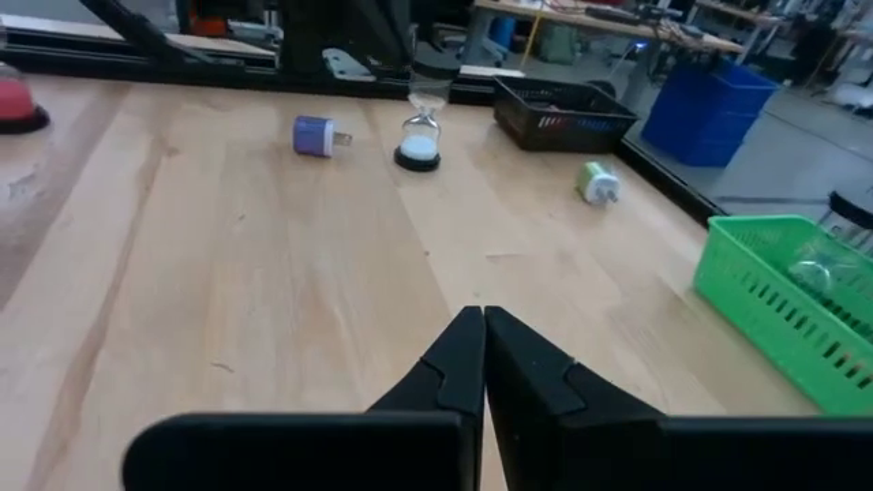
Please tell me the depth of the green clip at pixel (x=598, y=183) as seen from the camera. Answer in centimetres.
42.1
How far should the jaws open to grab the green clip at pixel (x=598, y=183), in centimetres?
3.8
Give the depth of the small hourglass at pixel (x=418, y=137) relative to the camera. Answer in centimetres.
41.5
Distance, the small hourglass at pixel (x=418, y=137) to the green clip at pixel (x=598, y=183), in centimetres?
17.7
